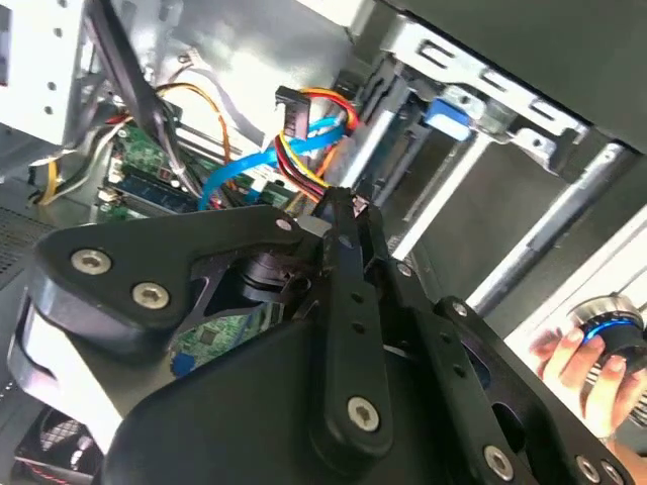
does the surface at x=342, y=331 exceed 20 cm in distance from the camera
Write 1 for yes and 0 for no. -> 0
does the surface at x=103, y=82 exceed 40 cm in distance from the camera
Write 1 for yes and 0 for no. -> 0
does the surface at x=256, y=415 exceed 11 cm in distance from the camera
Write 1 for yes and 0 for no. -> 0
does the surface at x=570, y=105 exceed 23 cm in distance from the camera
Write 1 for yes and 0 for no. -> 0
does the surface at x=117, y=352 exceed 11 cm in distance from the camera
Write 1 for yes and 0 for no. -> 0
does the surface at x=261, y=420 exceed 3 cm in distance from the camera
Write 1 for yes and 0 for no. -> 1
The surface at x=256, y=415 and the surface at x=342, y=331: distance? I need it in centimeters. Roughly is fine. -> Roughly 2 cm in a straight line.
How far off is the surface at x=163, y=175 from whoever took this picture? I need it in centimeters. Roughly is fine. -> Depth: 32 cm.
